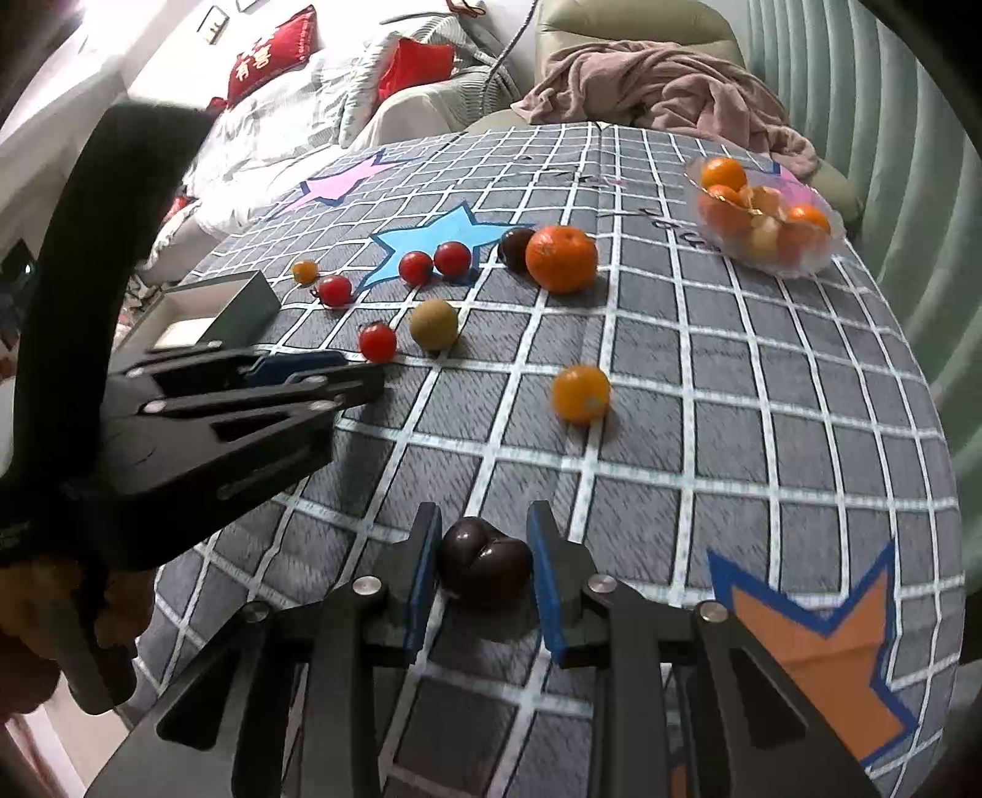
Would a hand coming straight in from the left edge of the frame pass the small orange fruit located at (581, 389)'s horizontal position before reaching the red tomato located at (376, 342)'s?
no
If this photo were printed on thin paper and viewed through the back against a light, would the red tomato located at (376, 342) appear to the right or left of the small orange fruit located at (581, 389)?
right
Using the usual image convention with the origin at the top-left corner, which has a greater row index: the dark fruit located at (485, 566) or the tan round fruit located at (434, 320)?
the dark fruit
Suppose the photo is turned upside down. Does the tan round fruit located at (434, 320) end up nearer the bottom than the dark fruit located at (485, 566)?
yes
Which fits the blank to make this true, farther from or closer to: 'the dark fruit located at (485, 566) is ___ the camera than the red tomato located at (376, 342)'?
closer to
